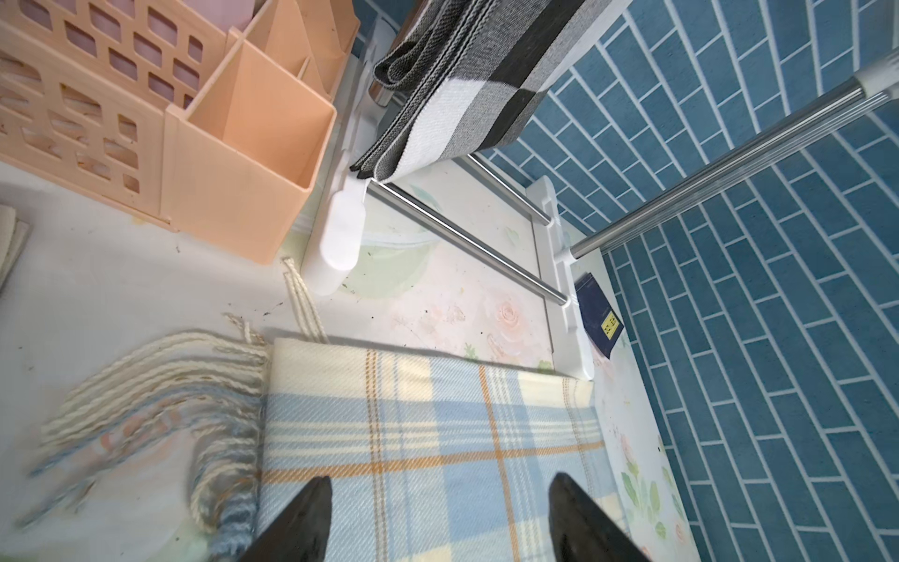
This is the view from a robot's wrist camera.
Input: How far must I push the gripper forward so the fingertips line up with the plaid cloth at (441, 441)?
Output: approx. 127 mm
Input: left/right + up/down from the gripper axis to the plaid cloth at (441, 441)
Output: 2 mm right, then 134 mm down
